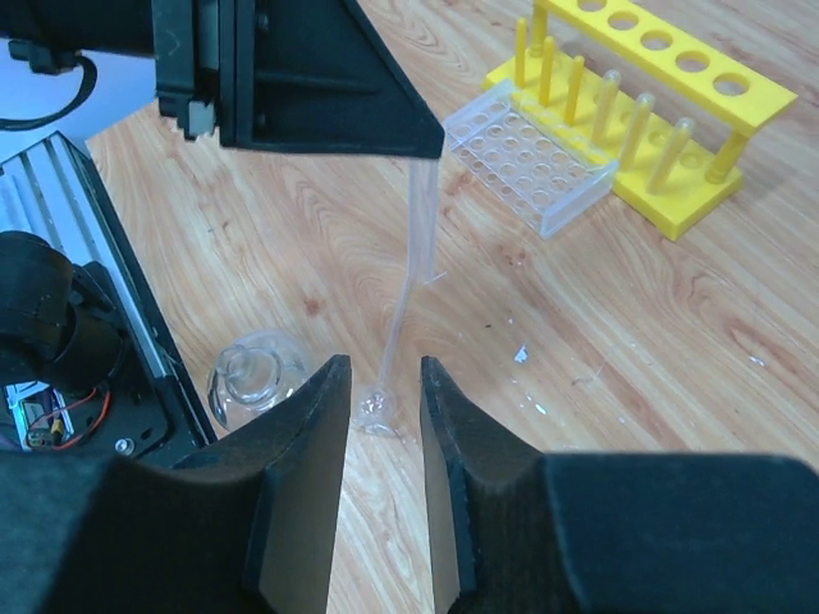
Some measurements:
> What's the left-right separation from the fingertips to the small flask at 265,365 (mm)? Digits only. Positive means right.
-86
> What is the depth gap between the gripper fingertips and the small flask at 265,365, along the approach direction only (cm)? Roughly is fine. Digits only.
10
